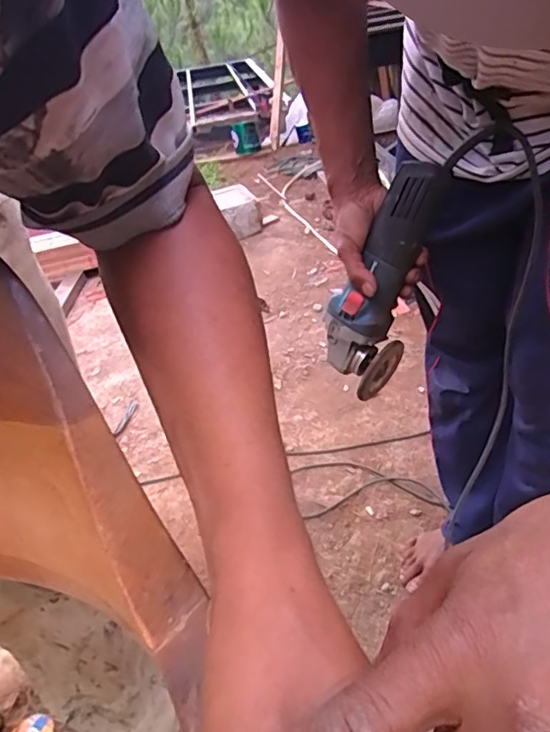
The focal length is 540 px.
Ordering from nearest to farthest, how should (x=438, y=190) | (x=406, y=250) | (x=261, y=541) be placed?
1. (x=261, y=541)
2. (x=406, y=250)
3. (x=438, y=190)

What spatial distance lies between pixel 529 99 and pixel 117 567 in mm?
561

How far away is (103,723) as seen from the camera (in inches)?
29.25

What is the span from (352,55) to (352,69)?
12 millimetres

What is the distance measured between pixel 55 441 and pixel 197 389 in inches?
2.48

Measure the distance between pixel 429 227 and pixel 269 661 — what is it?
59.8 centimetres

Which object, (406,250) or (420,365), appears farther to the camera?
(420,365)

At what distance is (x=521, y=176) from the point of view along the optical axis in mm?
568

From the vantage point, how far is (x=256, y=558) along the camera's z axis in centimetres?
20.7

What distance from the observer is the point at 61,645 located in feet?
2.16

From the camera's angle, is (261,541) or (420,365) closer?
(261,541)

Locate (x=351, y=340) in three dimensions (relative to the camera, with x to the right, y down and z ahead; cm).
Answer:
(9.5, -3.1, 62.7)

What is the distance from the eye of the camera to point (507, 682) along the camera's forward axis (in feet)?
0.47

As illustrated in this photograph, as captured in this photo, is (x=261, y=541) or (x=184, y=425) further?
(x=184, y=425)

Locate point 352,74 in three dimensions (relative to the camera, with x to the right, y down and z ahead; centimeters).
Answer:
(8.2, -29.0, 52.7)

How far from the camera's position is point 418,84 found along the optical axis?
25.11 inches

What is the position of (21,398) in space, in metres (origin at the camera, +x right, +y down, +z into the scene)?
(-0.108, 0.014, 0.253)

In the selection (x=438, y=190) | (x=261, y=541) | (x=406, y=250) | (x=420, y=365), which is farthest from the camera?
(x=420, y=365)

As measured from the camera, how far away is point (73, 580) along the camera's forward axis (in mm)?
285

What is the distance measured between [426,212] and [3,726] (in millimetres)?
1002

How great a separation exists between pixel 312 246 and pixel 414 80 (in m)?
1.86

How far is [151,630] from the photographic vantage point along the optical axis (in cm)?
24.3

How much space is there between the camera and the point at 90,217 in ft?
0.94
